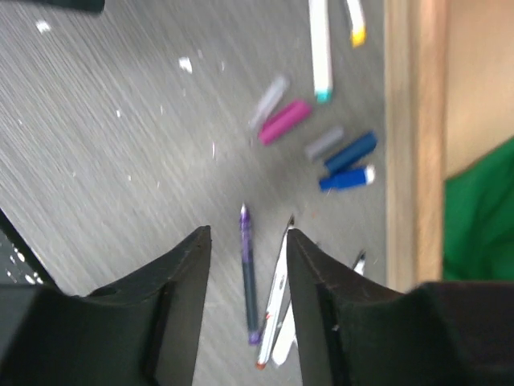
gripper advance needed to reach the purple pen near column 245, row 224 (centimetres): 6
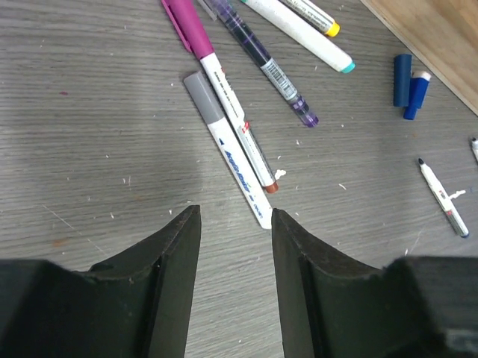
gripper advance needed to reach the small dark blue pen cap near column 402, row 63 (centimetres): 14
